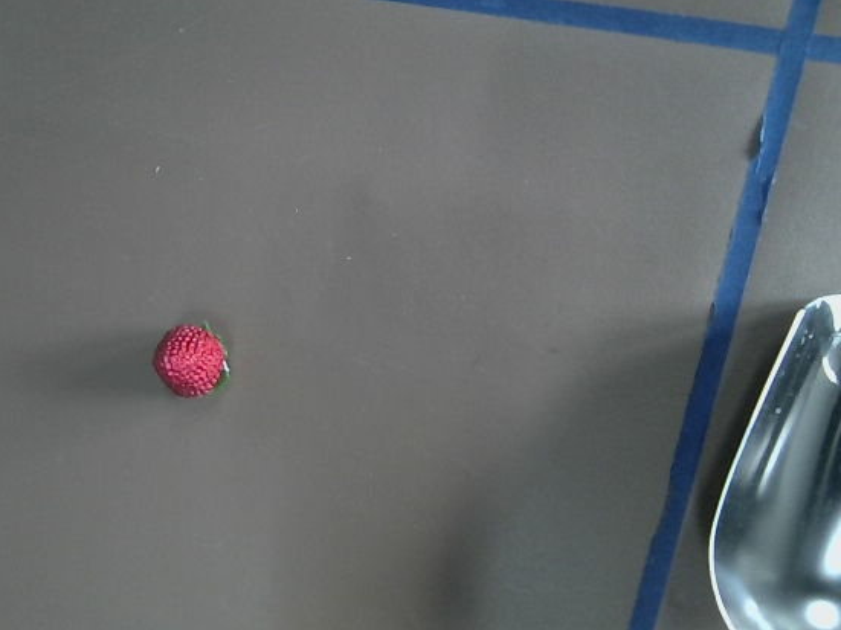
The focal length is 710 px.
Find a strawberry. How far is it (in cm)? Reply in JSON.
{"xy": [191, 356], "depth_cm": 30.7}
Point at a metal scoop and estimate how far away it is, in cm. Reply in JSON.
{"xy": [774, 545], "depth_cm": 26.2}
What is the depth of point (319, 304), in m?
0.317
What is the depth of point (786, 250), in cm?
27.7
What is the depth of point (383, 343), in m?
0.312
